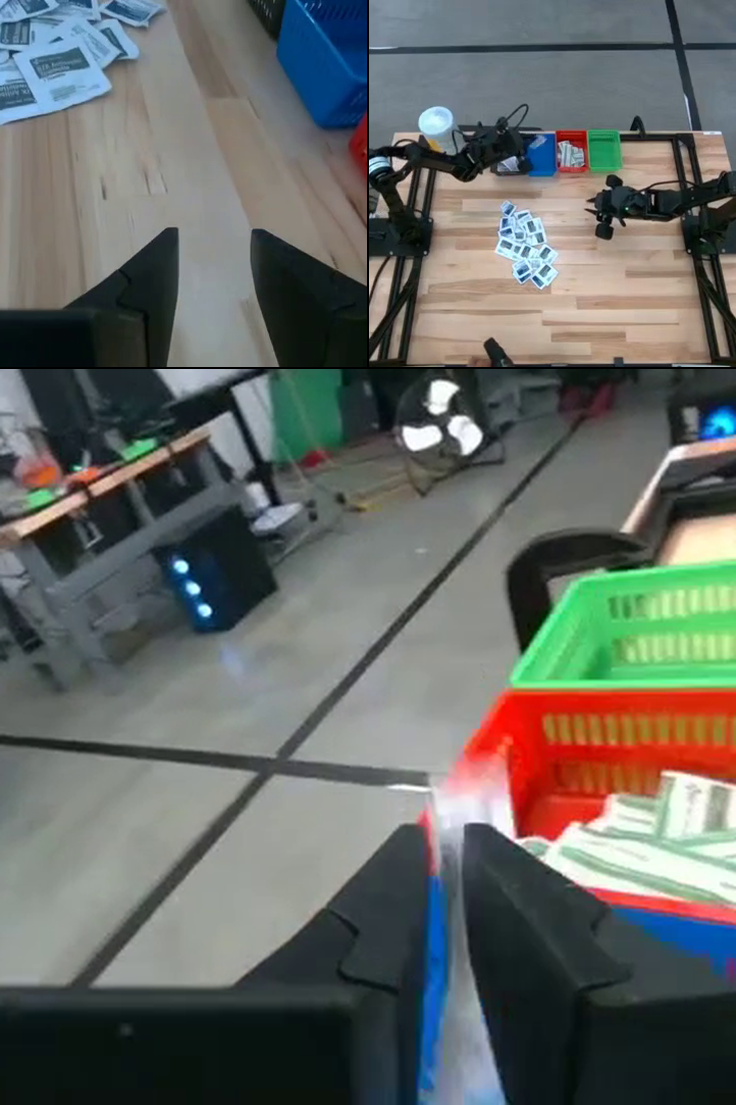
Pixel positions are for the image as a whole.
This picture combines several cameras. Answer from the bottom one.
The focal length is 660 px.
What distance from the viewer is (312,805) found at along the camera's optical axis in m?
1.930

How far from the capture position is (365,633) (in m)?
2.806

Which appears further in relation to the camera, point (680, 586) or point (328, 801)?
point (328, 801)

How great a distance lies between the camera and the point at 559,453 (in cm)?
372.7

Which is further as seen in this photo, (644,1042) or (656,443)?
(656,443)

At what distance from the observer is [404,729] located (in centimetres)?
207.3

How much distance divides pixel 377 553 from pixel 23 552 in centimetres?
173.5

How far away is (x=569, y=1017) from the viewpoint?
61 millimetres

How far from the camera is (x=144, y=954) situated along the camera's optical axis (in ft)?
5.493

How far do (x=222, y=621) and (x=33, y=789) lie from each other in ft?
4.157

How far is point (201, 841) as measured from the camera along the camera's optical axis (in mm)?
1990

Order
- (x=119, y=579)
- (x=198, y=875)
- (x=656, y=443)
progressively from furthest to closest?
(x=119, y=579) > (x=656, y=443) > (x=198, y=875)

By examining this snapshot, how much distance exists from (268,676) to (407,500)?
1.912 m

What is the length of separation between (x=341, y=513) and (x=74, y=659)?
75.73 inches

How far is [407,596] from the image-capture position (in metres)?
2.944

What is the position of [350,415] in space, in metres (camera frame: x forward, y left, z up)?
(5.254, 0.135, 2.549)

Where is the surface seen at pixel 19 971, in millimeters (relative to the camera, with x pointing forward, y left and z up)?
(1808, 947, -637)
